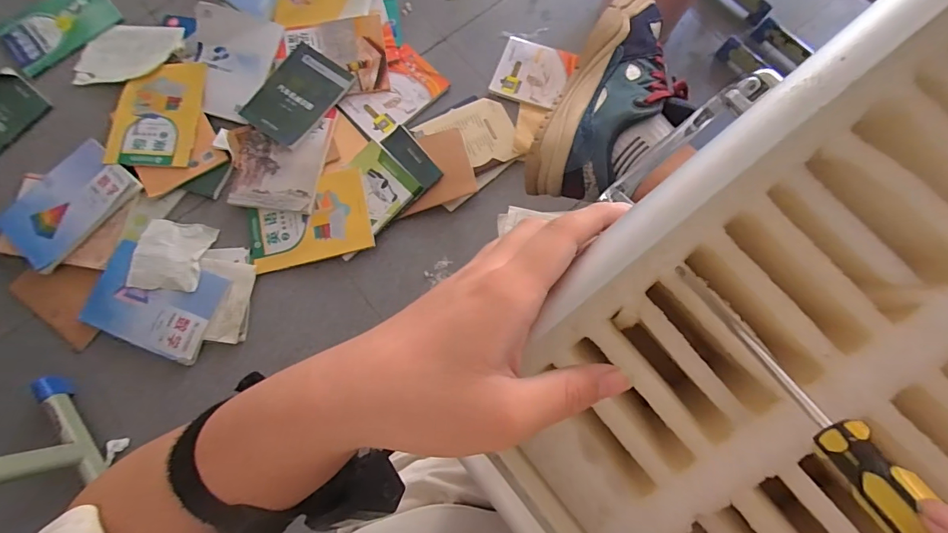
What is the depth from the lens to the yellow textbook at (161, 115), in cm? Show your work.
Edges: (168, 64), (168, 167)
Real span across the line of sight: about 26.2 cm
Span in the image = 167 - 64 = 103 px
Focal length: about 420 px
Depth = focal length * real span / span in the image = 420 * 26.2 / 103 = 106.8 cm
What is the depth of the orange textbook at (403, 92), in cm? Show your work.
Edges: (358, 129), (429, 63)
Real span across the line of sight: about 24.6 cm
Span in the image = sqrt((429 - 358)^2 + (129 - 63)^2) = 97 px
Depth = focal length * real span / span in the image = 420 * 24.6 / 97 = 106.5 cm
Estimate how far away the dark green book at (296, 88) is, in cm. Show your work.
Edges: (331, 60), (263, 134)
Real span across the line of sight: about 25.6 cm
Span in the image = sqrt((331 - 263)^2 + (134 - 60)^2) = 100 px
Depth = focal length * real span / span in the image = 420 * 25.6 / 100 = 107.5 cm
